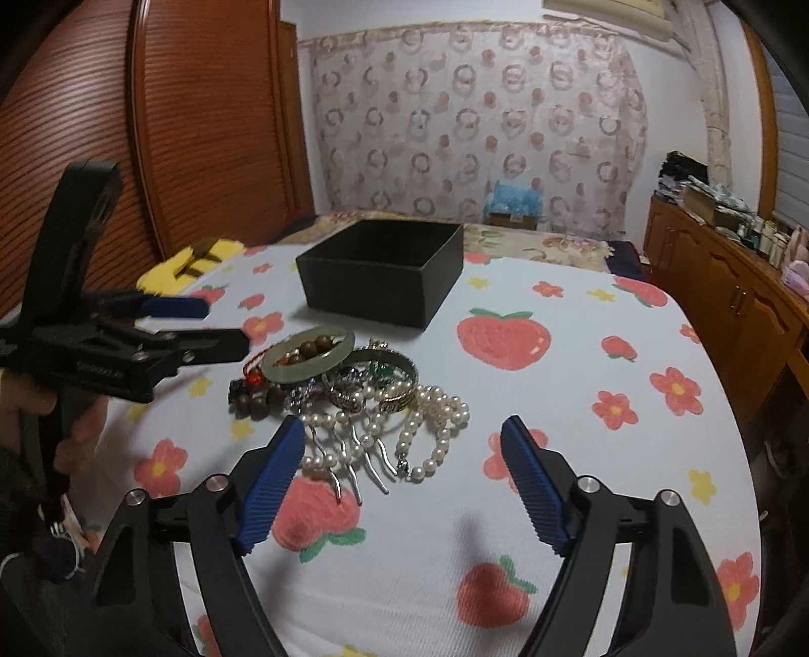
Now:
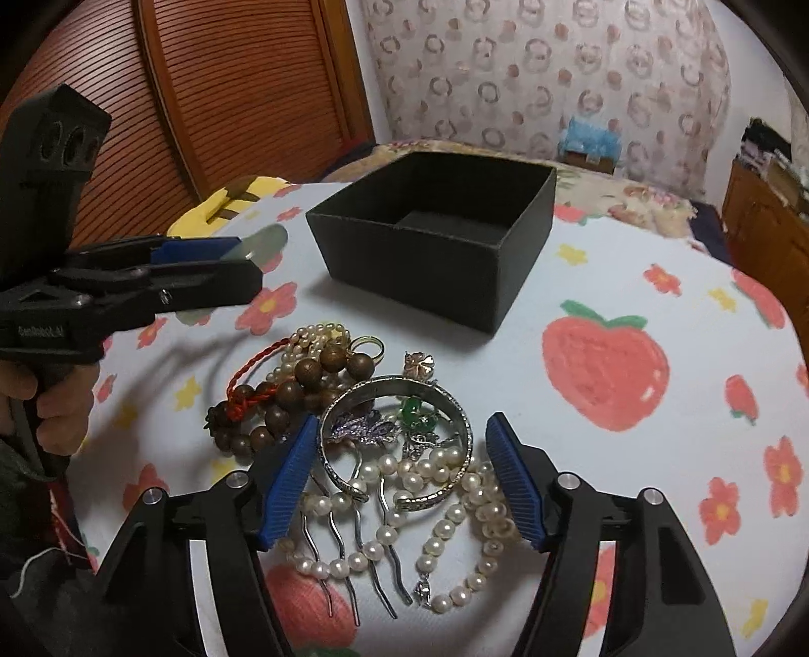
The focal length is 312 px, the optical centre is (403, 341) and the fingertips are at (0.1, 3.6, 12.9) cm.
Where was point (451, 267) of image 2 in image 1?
[394, 285]
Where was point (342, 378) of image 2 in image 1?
[329, 355]
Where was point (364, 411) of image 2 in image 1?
[347, 370]
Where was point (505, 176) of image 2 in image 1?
[428, 233]
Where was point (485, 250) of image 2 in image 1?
[413, 272]
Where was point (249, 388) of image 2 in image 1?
[259, 370]
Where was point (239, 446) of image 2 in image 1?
[257, 403]
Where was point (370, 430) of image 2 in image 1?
[352, 378]
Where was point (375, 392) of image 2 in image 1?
[353, 360]
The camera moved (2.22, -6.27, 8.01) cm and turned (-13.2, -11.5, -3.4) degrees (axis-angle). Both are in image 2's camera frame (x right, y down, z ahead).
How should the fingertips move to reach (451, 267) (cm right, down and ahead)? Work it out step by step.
Same point in image 1: (394, 285)
Lens distortion: small
Corrected for the turn = (394, 285) rotated by (13.2, 11.5, 3.4) degrees = (465, 206)
Disparity in y = 206 - 267 = -61 px
Pixels from centre = 206 - 341 = -135 px
Depth = (focal length * move down - pixels from centre * move ahead) / disparity = (312 * (-6.27) - (-135) * 8.01) / (-61) = (-1956.24 - (-1081.35)) / (-61) = -874.89 / (-61) = 14.3 cm
Right of the camera = (x - centre x) * depth / focal length = (451 - 403) * 14.3 / 312 = 2.2 cm
Down from the camera = (y - centre y) * depth / focal length = (267 - 341) * 14.3 / 312 = -3.4 cm
From the fingertips = (right, down, depth) - fingertips = (2.2, -3.4, 14.3) - (0.1, 3.6, 12.9) = (2.1, -7.0, 1.4) cm
Between the fingers? no
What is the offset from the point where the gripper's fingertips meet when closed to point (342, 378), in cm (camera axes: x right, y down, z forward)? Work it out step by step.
Same point in image 1: (329, 355)
Lens distortion: small
Corrected for the turn = (329, 355) rotated by (13.2, 11.5, 3.4) degrees = (394, 280)
Disparity in y = 280 - 378 = -98 px
Pixels from centre = 280 - 341 = -61 px
Depth = (focal length * move down - pixels from centre * move ahead) / disparity = (312 * (-6.27) - (-61) * 8.01) / (-98) = (-1956.24 - (-488.61)) / (-98) = -1467.63 / (-98) = 15.0 cm
Right of the camera = (x - centre x) * depth / focal length = (342 - 403) * 15.0 / 312 = -2.9 cm
Down from the camera = (y - centre y) * depth / focal length = (378 - 341) * 15.0 / 312 = 1.8 cm
From the fingertips = (right, down, depth) - fingertips = (-2.9, 1.8, 15.0) - (0.1, 3.6, 12.9) = (-3.0, -1.8, 2.1) cm
Between the fingers? no
